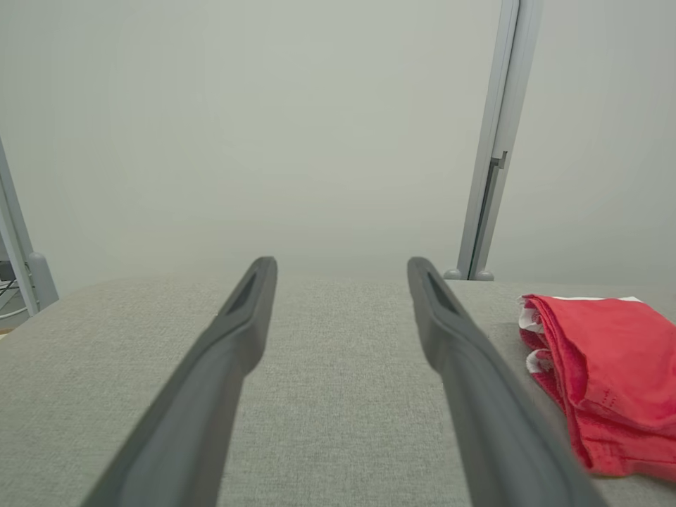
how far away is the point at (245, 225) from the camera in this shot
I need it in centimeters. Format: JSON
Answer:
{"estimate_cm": 76.5}
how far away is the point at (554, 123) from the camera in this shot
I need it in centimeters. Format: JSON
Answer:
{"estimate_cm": 63.6}
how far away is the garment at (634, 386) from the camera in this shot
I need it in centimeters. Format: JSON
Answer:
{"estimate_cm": 22.4}
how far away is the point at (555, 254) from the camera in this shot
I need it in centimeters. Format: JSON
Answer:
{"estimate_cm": 75.2}
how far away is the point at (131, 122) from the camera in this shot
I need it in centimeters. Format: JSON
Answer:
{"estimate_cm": 68.5}
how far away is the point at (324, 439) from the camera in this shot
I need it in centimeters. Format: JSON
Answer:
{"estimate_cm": 24.5}
